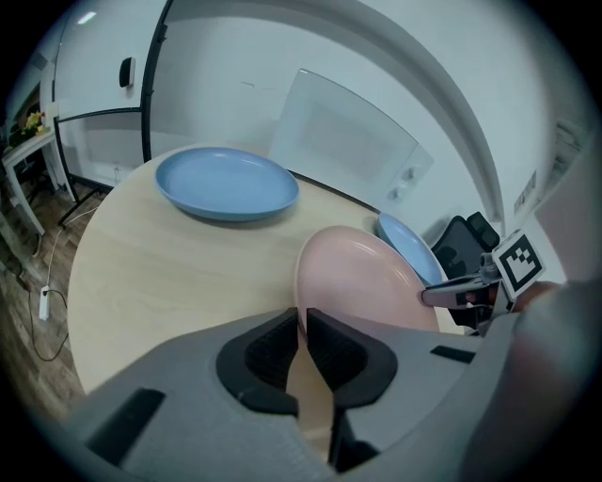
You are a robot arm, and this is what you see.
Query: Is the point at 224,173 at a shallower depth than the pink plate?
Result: No.
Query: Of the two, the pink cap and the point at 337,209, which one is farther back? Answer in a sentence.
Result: I'd need a view that shows the pink cap, and this one doesn't.
